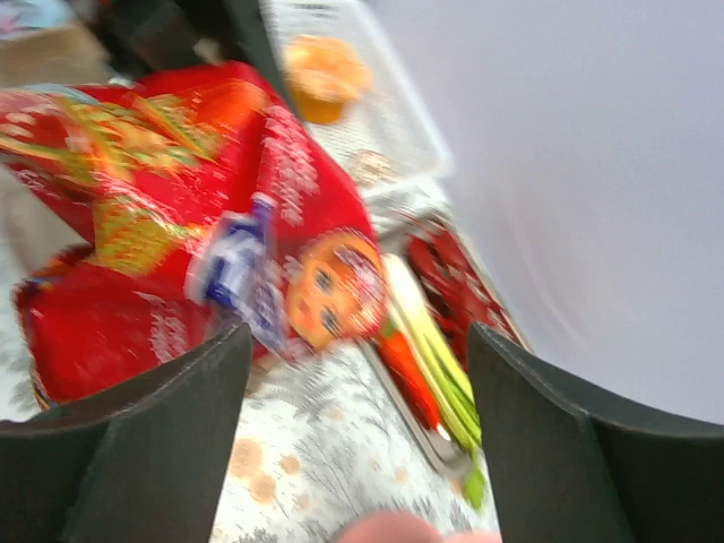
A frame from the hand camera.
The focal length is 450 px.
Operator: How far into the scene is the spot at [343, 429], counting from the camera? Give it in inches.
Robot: 22.1 in
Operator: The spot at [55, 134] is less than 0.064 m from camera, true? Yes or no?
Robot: no
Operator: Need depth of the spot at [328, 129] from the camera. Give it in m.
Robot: 0.724 m
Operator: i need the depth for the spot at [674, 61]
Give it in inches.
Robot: 18.4 in
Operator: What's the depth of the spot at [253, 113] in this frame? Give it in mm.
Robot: 200 mm
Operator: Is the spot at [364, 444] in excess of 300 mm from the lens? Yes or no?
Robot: yes
